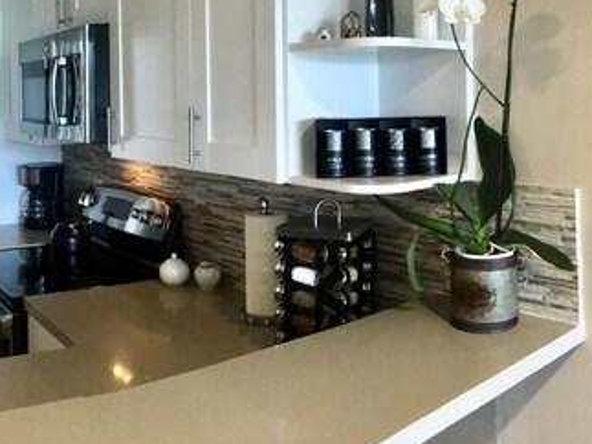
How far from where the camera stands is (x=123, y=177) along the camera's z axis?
339 centimetres

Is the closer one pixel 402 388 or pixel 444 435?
pixel 402 388

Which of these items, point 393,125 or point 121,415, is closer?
point 121,415

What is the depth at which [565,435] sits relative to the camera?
1625 mm

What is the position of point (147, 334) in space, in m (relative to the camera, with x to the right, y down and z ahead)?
(-0.40, 0.31, 2.15)

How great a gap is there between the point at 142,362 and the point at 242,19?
2.90ft

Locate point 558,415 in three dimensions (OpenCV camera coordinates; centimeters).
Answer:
(57, 42, 164)

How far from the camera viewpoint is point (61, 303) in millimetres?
2479

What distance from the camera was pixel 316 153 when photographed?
1713 mm

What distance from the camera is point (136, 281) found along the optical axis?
285 cm

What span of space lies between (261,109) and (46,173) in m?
2.51

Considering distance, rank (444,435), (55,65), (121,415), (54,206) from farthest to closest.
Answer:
(54,206) → (55,65) → (444,435) → (121,415)

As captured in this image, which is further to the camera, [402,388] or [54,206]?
[54,206]

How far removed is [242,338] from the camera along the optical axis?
2067 millimetres

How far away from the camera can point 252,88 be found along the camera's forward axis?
5.98 ft

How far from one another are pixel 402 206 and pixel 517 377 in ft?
1.99

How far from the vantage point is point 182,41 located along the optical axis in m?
2.11

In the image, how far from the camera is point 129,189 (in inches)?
127

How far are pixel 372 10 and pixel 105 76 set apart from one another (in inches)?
50.2

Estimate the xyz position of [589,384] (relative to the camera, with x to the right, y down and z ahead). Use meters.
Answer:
(0.61, 0.34, 1.57)

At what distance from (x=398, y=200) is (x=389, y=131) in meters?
0.28

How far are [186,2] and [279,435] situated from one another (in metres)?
1.34

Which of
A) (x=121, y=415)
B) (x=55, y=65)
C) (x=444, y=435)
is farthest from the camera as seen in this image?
(x=55, y=65)
